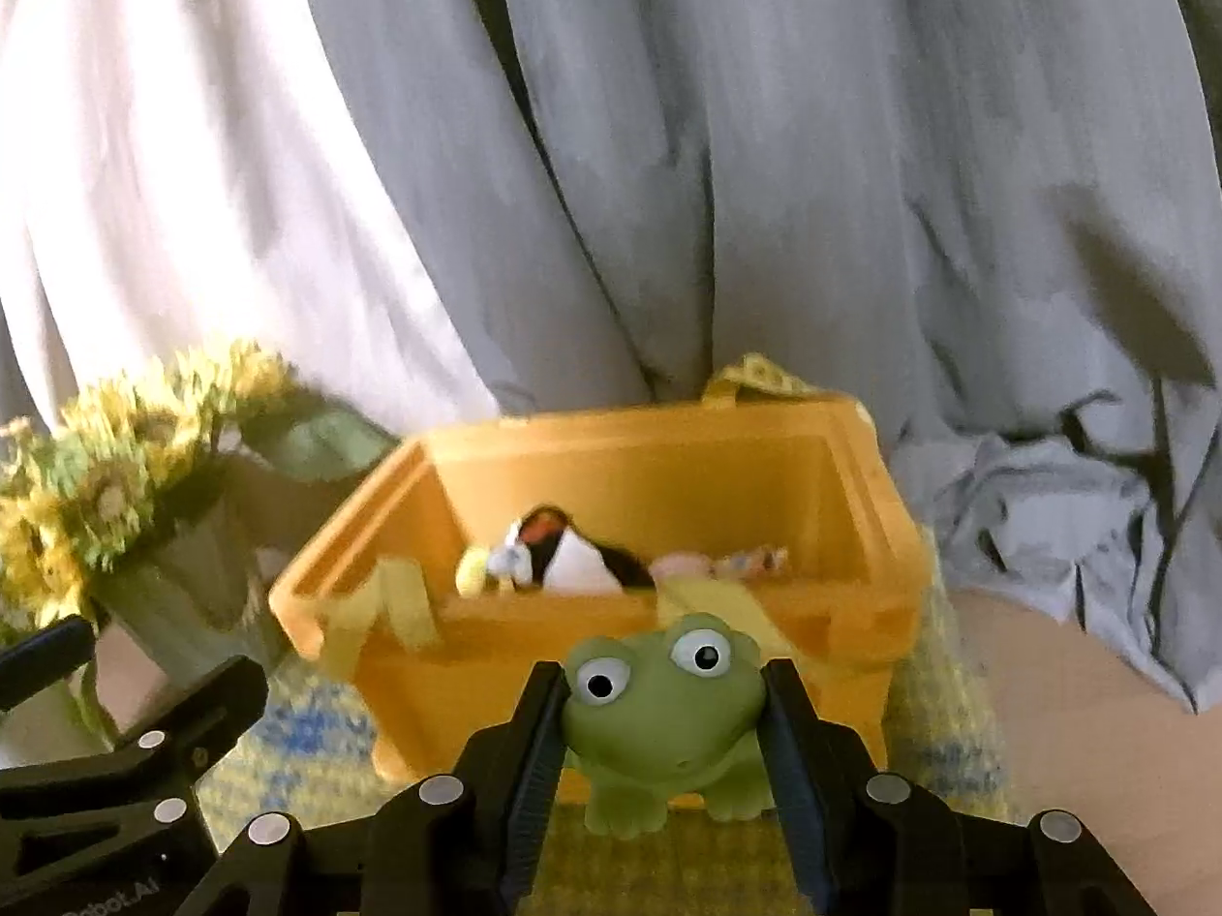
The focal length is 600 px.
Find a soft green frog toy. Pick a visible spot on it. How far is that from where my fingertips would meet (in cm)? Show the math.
Where the fingertips would meet: at (667, 683), depth ≈ 12.9 cm
Soft green frog toy: at (660, 716), depth ≈ 10.0 cm
Forward = object depth - fingertip depth = 10.0 - 12.9 = -2.9 cm
Right of the fingertips ≈ -0.1 cm
Down from the fingertips ≈ -0.2 cm
Distance = √(forward² + right² + down²) = √((-2.9)² + (-0.1)² + (-0.2)²) = 2.9 cm
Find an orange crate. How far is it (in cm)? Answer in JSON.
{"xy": [714, 479], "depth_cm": 37.4}
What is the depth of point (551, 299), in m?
0.332
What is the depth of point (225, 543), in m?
0.321
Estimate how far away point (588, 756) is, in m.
0.104
